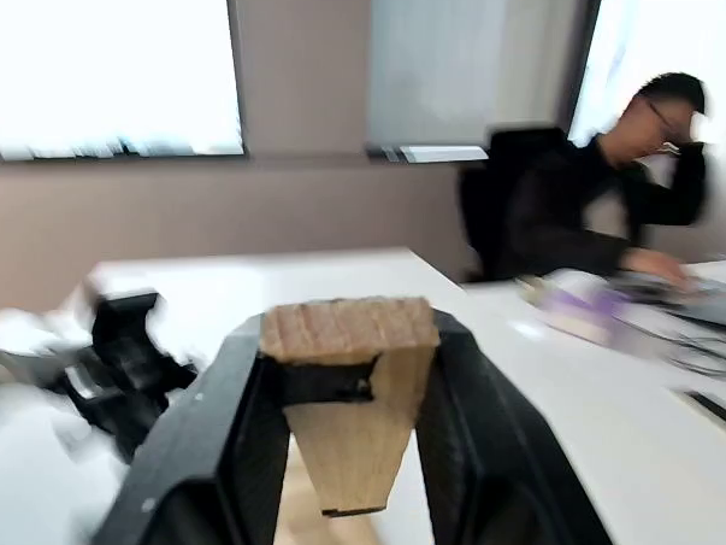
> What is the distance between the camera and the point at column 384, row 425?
Its depth is about 83 millimeters.
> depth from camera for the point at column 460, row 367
Roughly 63 millimeters.
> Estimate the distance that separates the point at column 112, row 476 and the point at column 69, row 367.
roughly 150 millimeters
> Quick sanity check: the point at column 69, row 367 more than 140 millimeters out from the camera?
yep
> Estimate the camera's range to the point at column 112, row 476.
Around 368 millimeters.
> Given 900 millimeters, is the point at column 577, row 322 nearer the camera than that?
yep
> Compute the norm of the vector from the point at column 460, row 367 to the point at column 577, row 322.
694 millimeters or so.
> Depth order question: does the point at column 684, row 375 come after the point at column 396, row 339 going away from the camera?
yep
